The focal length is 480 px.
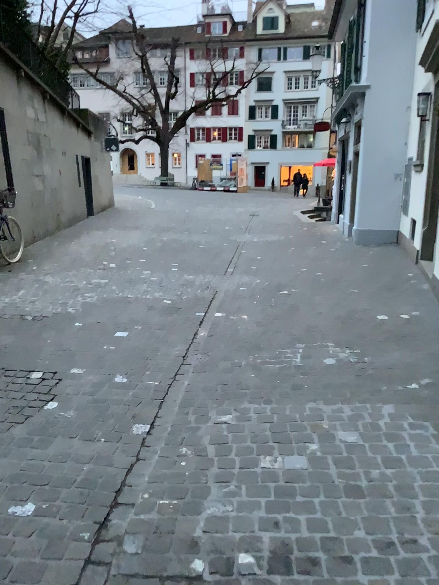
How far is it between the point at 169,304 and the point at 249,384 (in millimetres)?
2025

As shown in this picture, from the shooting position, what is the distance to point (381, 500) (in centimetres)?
198

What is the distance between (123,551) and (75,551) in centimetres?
18

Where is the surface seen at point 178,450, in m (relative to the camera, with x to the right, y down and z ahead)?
(-0.20, 0.82, 2.42)

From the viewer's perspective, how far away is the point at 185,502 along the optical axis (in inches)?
79.9

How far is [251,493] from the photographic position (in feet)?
6.76

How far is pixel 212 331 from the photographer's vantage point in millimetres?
4152

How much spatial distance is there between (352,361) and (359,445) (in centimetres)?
109

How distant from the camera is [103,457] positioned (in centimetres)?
237

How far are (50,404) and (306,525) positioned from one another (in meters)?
1.69

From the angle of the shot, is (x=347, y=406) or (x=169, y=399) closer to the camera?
(x=347, y=406)

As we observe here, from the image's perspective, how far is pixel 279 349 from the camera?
3.68 metres

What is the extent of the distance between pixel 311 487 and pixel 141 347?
2.02 meters

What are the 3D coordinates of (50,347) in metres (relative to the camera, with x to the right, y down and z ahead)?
(-1.31, 0.48, 3.77)

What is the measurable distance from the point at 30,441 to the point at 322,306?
3033 mm

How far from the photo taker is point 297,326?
4.17 metres

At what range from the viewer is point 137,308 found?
4.81m

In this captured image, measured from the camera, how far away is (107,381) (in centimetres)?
320

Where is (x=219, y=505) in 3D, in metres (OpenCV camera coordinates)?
(0.00, 0.91, 2.00)
